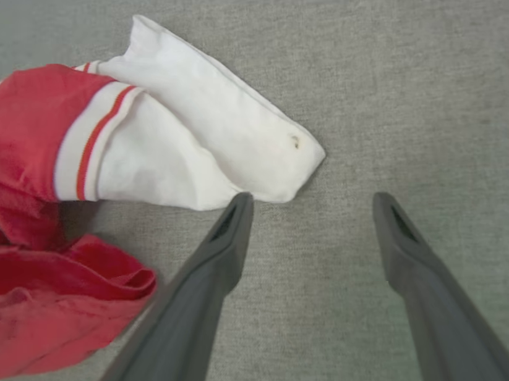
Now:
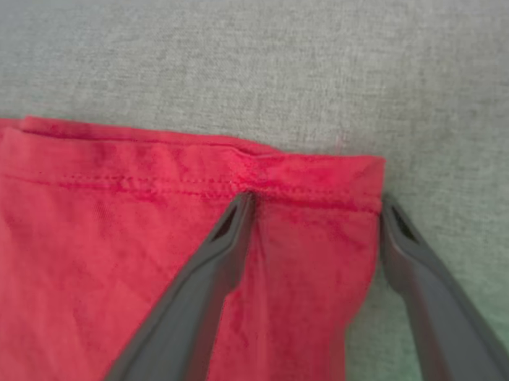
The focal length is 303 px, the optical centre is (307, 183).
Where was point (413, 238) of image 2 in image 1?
on the gripper
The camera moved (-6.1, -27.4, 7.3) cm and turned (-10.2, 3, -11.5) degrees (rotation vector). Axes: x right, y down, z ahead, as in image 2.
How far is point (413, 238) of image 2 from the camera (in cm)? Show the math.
Same point in image 1: it moves with the camera, so can't triangulate
Estimated depth ≈ 8.4 cm
